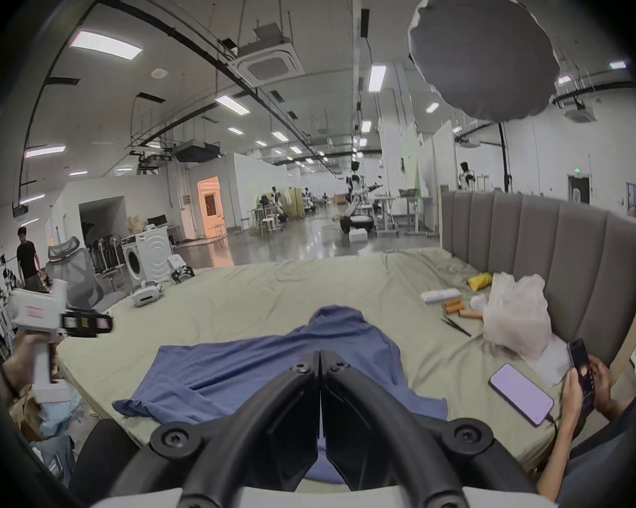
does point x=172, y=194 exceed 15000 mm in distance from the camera no
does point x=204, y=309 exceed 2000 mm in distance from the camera no
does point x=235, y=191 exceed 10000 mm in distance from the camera no
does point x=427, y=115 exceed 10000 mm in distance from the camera no
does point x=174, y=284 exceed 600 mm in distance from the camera yes
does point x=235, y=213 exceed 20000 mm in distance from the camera no
